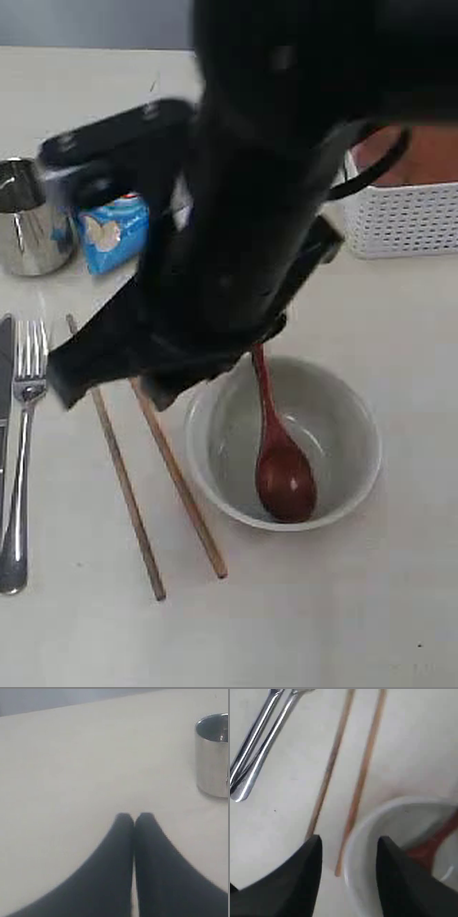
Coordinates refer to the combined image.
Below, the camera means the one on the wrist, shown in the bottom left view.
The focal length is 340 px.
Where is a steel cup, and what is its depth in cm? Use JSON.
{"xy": [226, 755], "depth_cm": 34.2}
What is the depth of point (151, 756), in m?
0.475
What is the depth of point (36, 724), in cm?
60.8
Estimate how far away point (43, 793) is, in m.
0.434
